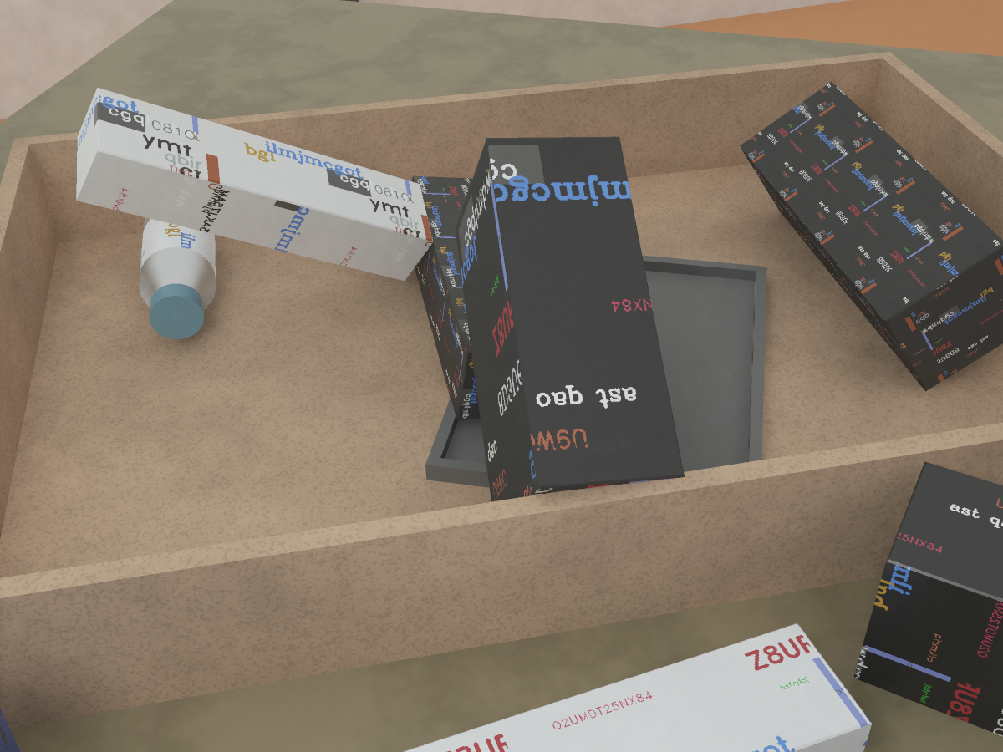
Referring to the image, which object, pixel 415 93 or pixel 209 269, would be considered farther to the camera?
pixel 415 93

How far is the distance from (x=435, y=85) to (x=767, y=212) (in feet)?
1.079

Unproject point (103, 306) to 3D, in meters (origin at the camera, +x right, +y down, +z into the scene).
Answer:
(-0.245, -0.043, 0.700)

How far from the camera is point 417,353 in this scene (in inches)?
25.85

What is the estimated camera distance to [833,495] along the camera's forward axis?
1.577 feet

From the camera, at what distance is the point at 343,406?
0.619 m

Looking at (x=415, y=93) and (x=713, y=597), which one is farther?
(x=415, y=93)

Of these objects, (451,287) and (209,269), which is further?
(209,269)

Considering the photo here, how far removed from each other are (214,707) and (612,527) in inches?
7.09

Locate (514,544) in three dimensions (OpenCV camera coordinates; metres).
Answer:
(0.005, 0.068, 0.459)

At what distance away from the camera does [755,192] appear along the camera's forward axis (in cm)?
80.2

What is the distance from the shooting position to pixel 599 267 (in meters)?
0.491

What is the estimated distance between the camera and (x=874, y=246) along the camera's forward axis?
620 mm

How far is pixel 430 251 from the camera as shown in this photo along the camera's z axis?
0.660 m

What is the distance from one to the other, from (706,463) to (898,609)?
149 mm

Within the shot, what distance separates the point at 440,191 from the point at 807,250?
24.1 centimetres

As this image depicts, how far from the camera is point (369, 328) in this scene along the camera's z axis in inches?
26.65
